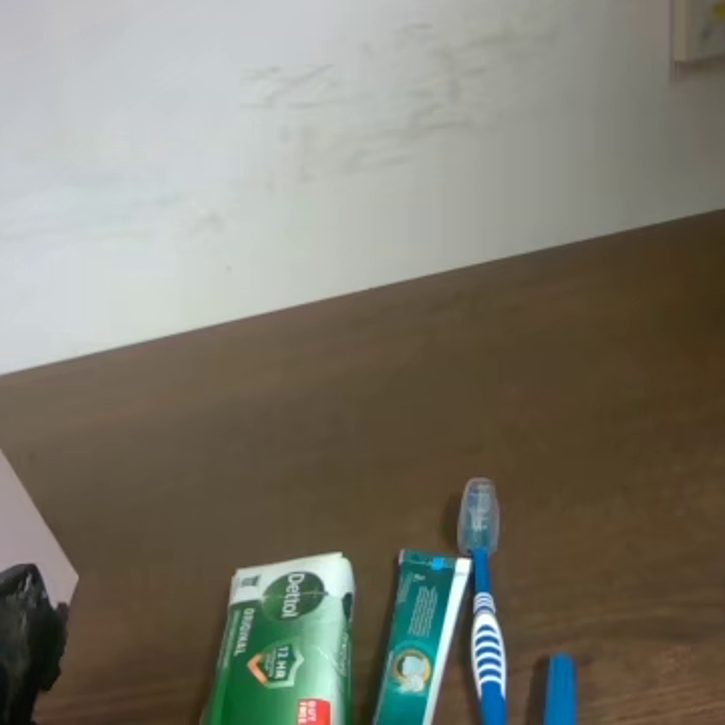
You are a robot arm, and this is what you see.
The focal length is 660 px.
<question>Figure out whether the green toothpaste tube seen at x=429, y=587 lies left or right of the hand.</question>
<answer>right</answer>
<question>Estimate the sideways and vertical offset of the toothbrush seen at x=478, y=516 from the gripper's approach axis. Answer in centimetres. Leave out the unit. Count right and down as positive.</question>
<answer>[5.4, 12.6]</answer>
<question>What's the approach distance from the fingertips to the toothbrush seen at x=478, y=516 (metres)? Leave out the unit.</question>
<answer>0.181</answer>
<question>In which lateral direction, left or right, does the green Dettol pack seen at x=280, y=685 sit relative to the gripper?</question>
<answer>left</answer>
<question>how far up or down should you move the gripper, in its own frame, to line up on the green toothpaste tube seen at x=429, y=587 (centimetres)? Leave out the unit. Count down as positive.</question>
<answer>14.2</answer>
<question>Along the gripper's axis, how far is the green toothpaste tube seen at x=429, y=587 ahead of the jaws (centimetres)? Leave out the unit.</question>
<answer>15.1</answer>
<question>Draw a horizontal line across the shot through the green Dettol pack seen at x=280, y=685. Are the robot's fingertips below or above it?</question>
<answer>above</answer>
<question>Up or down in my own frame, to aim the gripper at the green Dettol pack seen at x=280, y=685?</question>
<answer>down</answer>
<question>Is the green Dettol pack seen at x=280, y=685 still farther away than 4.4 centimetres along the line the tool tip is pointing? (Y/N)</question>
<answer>Y</answer>
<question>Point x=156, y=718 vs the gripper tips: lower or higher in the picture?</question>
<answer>lower</answer>
